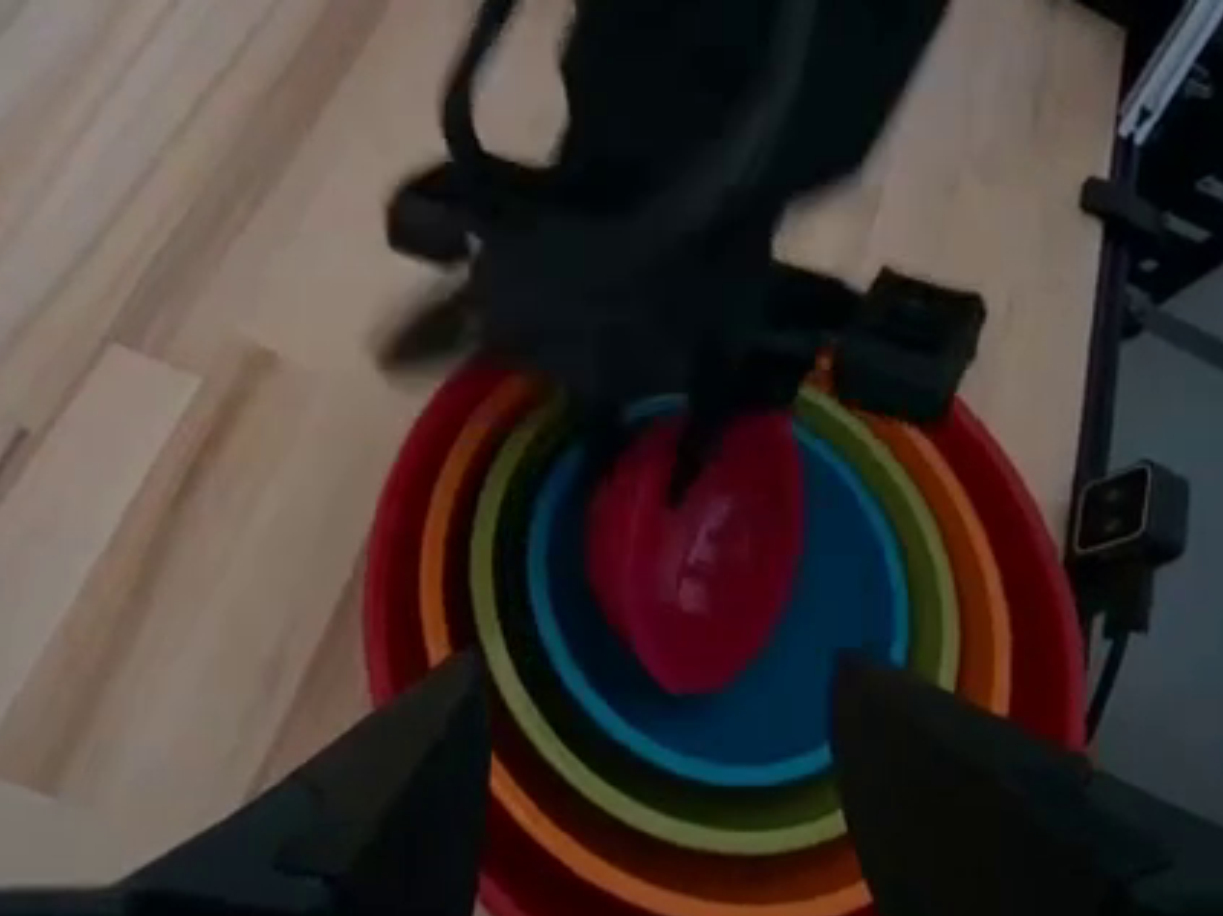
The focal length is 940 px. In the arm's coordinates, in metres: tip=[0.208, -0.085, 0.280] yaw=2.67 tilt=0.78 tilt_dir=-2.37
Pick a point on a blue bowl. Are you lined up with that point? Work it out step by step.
Blue bowl: pixel (860, 590)
Going straight down, the gripper lands at: (395, 843)
Offset right in the picture: about 0.165 m
Offset up in the picture: about 0.093 m
Picture right, in the arm's axes = (cos(yaw), sin(yaw)) = (cos(2.67), sin(2.67)) = (-0.891, 0.454)
Picture up, in the arm's axes = (-sin(yaw), cos(yaw)) = (-0.454, -0.891)
Move = offset right * picture right + offset up * picture up = 0.165 * (-0.891, 0.454) + 0.093 * (-0.454, -0.891) = (-0.189, -0.008) m
Target = tip + move = (0.208, -0.085) + (-0.189, -0.008) = (0.019, -0.093) m
Length of the move = sqrt((-0.189)^2 + (-0.008)^2) = 0.189 m
Lined up (within 0.02 m)? 0.189 >= 0.02, so no
